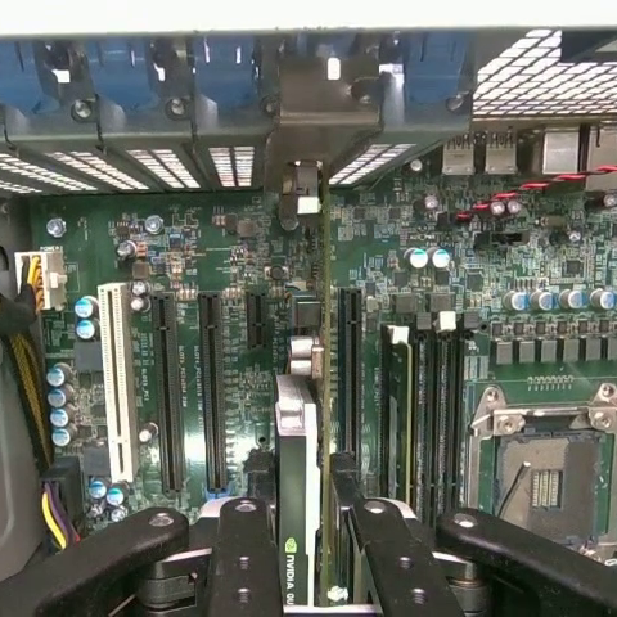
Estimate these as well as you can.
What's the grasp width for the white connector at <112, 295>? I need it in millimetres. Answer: ~13 mm
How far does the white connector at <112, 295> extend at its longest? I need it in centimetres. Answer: ~8.5 cm
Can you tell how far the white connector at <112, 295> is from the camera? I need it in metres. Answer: ~0.208 m
